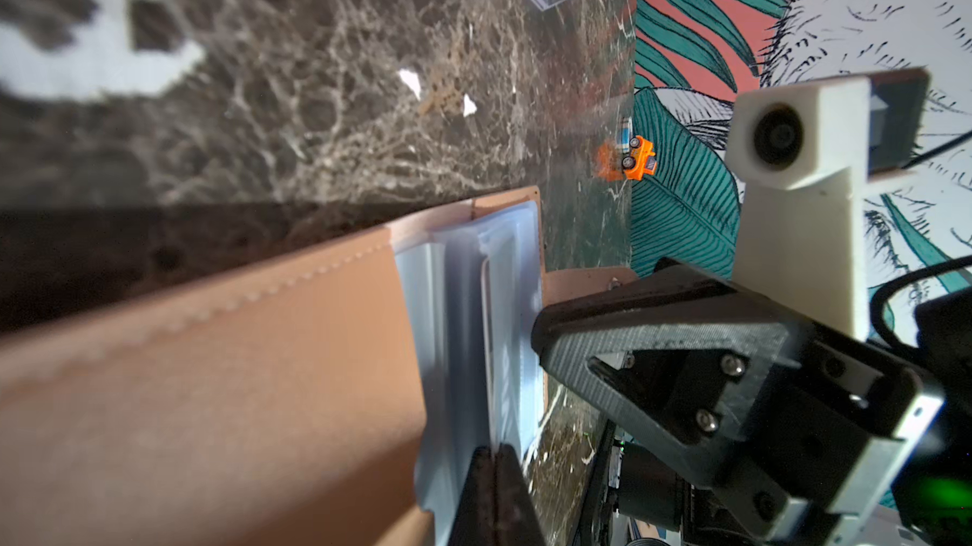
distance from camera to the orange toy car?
422 mm.
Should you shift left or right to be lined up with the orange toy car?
Right.
